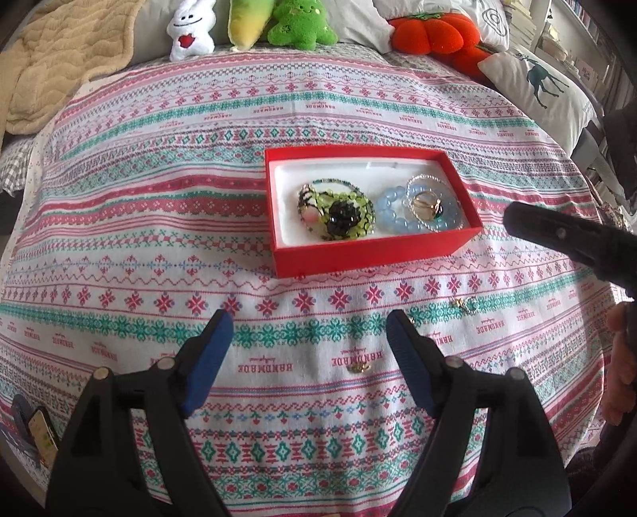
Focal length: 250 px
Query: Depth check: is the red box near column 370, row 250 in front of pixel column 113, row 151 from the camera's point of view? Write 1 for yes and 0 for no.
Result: 1
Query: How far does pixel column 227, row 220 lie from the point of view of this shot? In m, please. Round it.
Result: 0.22 m.
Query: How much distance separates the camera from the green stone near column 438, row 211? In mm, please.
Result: 190 mm.
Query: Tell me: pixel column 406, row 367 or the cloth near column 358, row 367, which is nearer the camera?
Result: Pixel column 406, row 367.
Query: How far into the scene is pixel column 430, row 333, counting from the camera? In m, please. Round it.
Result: 0.18 m.
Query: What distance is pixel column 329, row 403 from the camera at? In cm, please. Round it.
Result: 15 cm.
